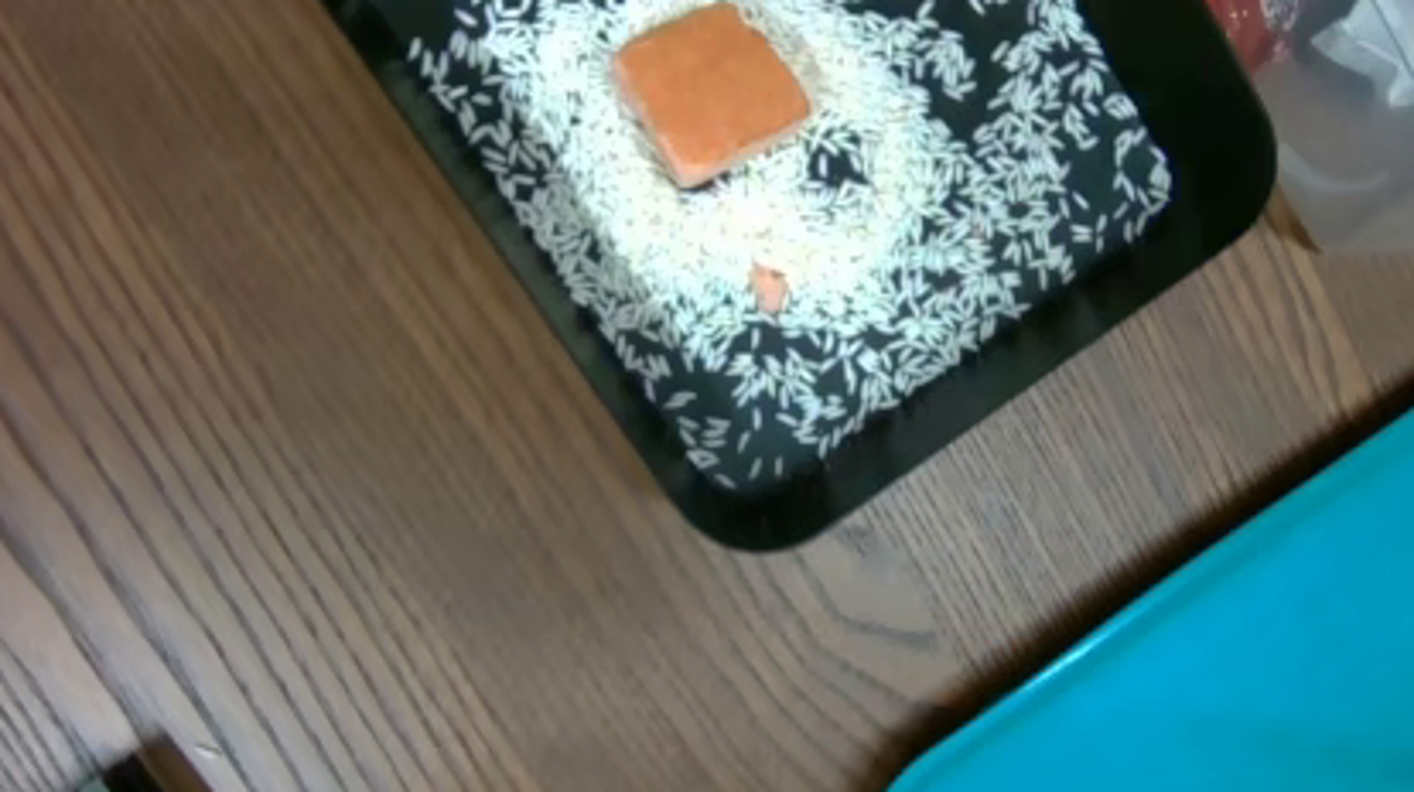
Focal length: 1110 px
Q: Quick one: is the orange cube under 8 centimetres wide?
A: yes
